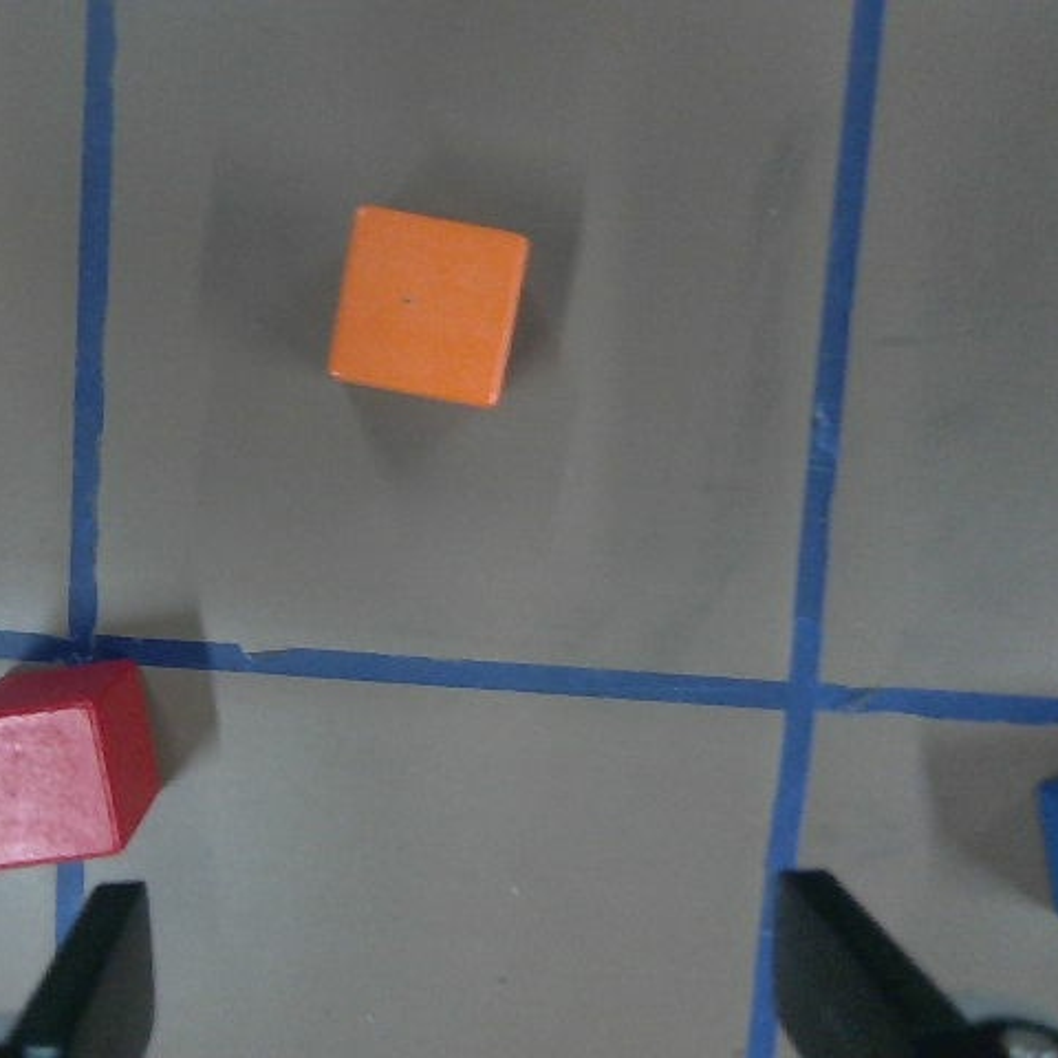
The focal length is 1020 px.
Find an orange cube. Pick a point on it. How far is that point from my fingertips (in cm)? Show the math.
Where the fingertips would meet: at (456, 905), depth ~ 16.0 cm
Orange cube: at (430, 292), depth ~ 28.5 cm
Ahead = object depth - fingertip depth = 28.5 - 16.0 = 12.5 cm
Right of the fingertips ~ 0.1 cm
Down from the fingertips ~ -12.4 cm
Total distance = sqrt(ahead**2 + right**2 + down**2) = sqrt(12.5**2 + 0.1**2 + (-12.4)**2) = 17.6 cm
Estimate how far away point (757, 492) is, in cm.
33.8
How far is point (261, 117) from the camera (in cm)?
32.7
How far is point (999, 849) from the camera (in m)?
0.350
